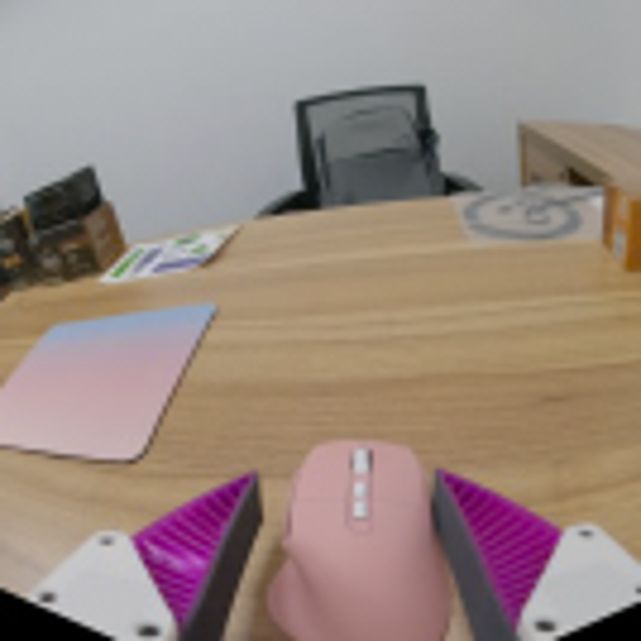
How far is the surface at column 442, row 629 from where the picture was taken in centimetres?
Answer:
13.1 centimeters.
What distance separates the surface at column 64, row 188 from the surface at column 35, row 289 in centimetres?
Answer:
22.4 centimeters.
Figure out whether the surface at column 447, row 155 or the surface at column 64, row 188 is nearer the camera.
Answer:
The surface at column 64, row 188.
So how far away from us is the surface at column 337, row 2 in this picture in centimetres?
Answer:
127.5 centimeters.
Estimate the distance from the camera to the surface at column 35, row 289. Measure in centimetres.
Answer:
65.6 centimeters.
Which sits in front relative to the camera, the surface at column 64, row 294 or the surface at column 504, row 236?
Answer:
The surface at column 504, row 236.
